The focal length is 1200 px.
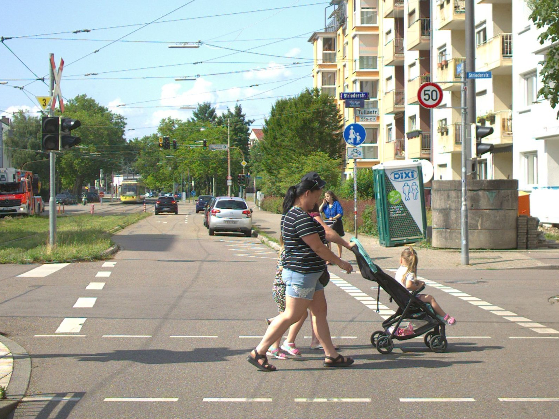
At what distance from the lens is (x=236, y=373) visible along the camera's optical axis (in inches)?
389

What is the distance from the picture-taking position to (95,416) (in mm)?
7895

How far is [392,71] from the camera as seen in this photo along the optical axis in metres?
73.3

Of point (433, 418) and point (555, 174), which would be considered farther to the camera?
point (555, 174)

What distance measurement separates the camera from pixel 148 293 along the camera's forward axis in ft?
58.8

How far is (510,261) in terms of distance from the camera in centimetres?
2689

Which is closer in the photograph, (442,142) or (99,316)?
(99,316)

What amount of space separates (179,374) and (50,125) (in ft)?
58.2

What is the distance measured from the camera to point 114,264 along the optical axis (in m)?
24.8

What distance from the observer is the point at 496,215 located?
29.5 meters

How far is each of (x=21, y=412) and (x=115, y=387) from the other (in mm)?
1208

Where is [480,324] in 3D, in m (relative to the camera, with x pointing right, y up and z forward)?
(2.33, -1.33, 13.89)

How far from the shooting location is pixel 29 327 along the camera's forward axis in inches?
521

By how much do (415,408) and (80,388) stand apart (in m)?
2.54

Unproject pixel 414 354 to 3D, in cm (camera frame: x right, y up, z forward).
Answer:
(126, -134, 1111)

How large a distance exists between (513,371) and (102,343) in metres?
4.16

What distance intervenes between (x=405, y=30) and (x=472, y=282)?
49.8 m

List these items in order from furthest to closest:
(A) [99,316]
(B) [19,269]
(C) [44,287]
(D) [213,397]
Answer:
(B) [19,269], (C) [44,287], (A) [99,316], (D) [213,397]

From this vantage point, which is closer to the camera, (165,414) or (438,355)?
(165,414)

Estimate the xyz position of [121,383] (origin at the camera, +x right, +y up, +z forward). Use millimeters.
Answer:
(-1227, -1341, 9313)

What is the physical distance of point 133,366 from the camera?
33.5 ft

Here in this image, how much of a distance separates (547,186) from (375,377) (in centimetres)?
3234

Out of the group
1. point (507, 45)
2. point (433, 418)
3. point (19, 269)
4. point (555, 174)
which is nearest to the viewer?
point (433, 418)
